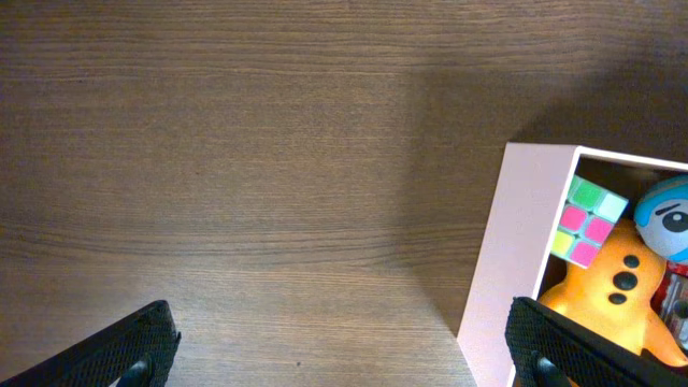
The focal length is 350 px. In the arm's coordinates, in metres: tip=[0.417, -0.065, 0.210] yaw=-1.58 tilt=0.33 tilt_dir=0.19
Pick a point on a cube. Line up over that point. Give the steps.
Cube: pixel (586, 219)
Where the gripper would land: (360, 201)
Error right in the picture ≈ 0.161 m
Error up in the picture ≈ -0.002 m
Picture right, in the arm's axes = (cos(yaw), sin(yaw)) = (cos(-1.58), sin(-1.58)) = (-0.009, -1.000)
Picture up, in the arm's axes = (-sin(yaw), cos(yaw)) = (1.000, -0.009)
Move = error right × picture right + error up × picture up = 0.161 × (-0.009, -1.000) + (-0.002) × (1.000, -0.009) = (-0.003, -0.161) m
Goal = tip + move = (0.417, -0.065) + (-0.003, -0.161) = (0.414, -0.226) m
Length of the move = √((-0.003)² + (-0.161)²) = 0.161 m
Lined up to begin with (within 0.02 m)? 0.161 ≥ 0.02, so no
